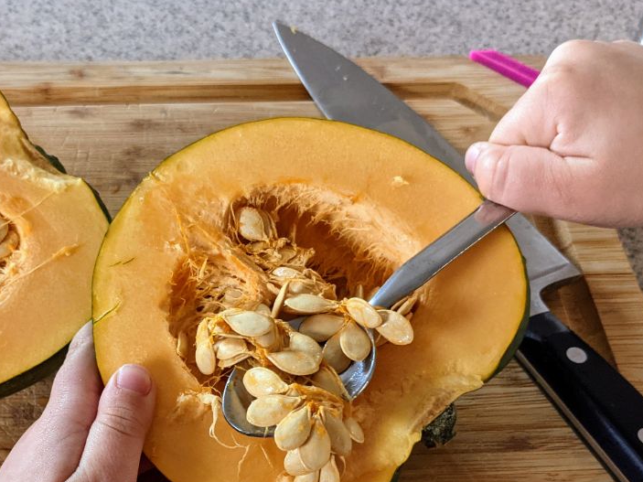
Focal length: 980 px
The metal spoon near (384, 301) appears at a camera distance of 0.38 m.
